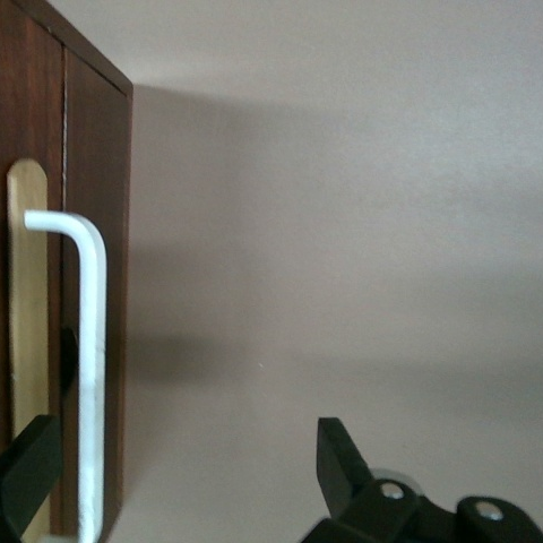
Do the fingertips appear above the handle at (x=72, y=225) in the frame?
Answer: No.
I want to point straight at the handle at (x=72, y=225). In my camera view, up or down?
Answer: Up, as the camera sees it.
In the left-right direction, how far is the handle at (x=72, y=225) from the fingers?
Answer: 48 millimetres left or so.
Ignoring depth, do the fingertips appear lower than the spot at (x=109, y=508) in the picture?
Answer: No.
